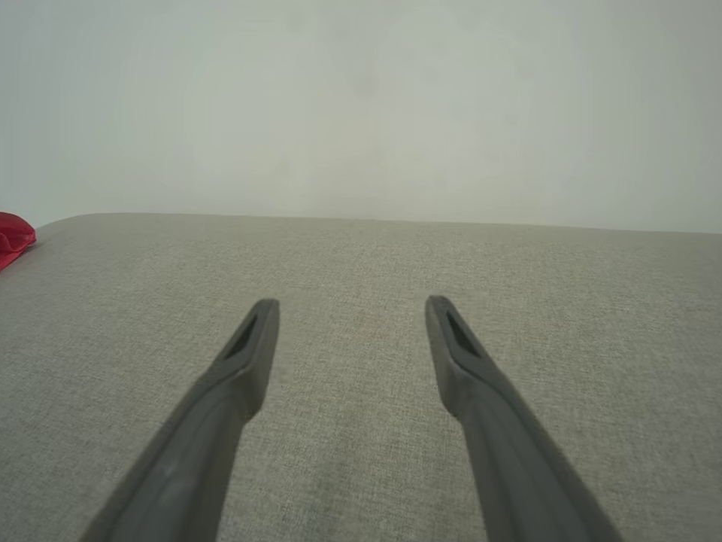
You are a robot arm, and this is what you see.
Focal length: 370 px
For this image, determine the depth of the point at <29, 510>. Reply in plain English. Answer: 16.8 cm.
which is nearer, the point at <195, 62> or the point at <315, 330>
Reply in plain English. Answer: Pretty sure it's the point at <315, 330>.
Give me the range from the camera to the point at <641, 503>. Reply in plain English. Answer: I'd estimate 13.8 cm.
Report the depth value at the point at <588, 366>. Reply in plain English. Answer: Roughly 19.8 cm from the viewpoint.
